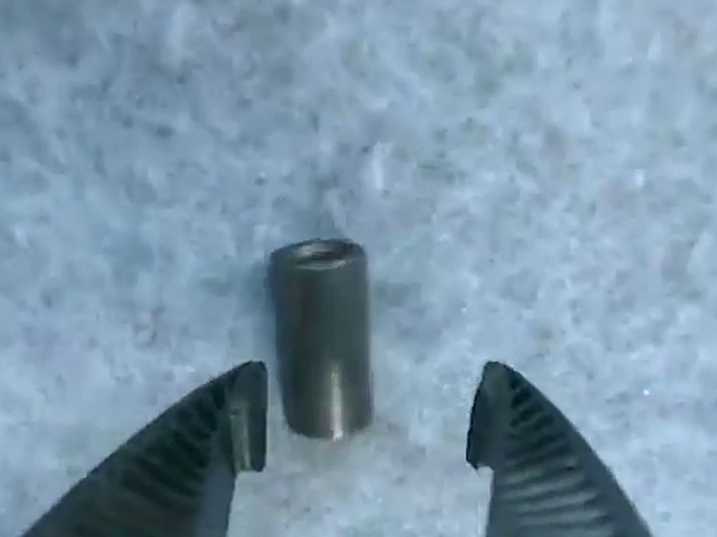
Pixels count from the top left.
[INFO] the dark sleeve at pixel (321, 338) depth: 12.6 centimetres.
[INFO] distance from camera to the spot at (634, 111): 12.7 centimetres.
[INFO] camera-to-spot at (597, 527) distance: 8.5 centimetres.
